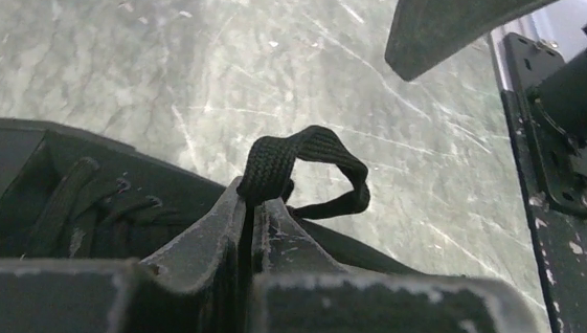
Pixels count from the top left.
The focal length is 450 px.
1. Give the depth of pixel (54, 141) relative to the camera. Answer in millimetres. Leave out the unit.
189
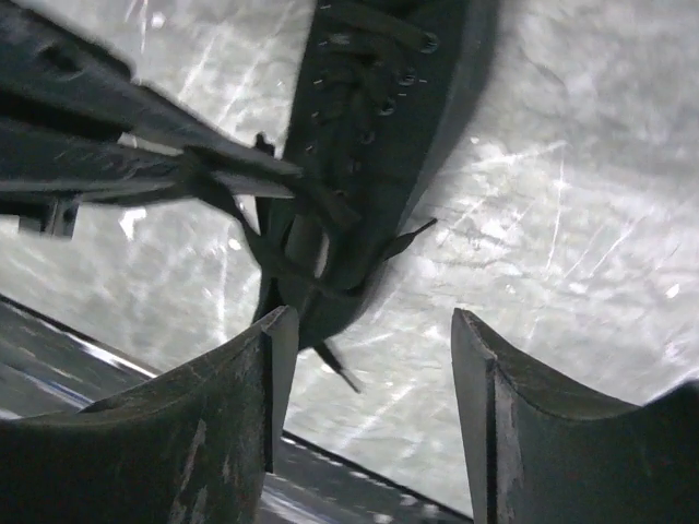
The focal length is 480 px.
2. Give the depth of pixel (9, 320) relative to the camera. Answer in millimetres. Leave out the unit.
436
